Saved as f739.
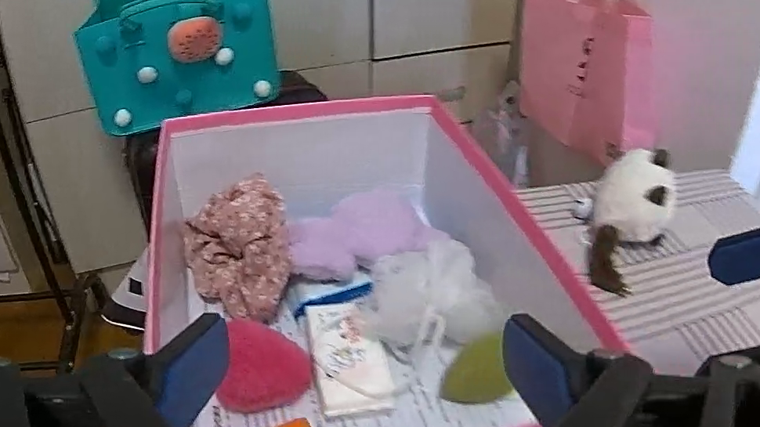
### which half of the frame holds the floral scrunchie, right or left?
Left.

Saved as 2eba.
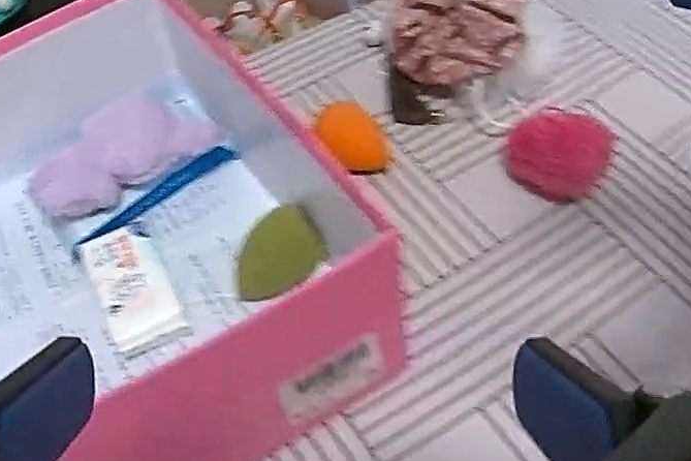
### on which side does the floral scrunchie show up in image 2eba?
Right.

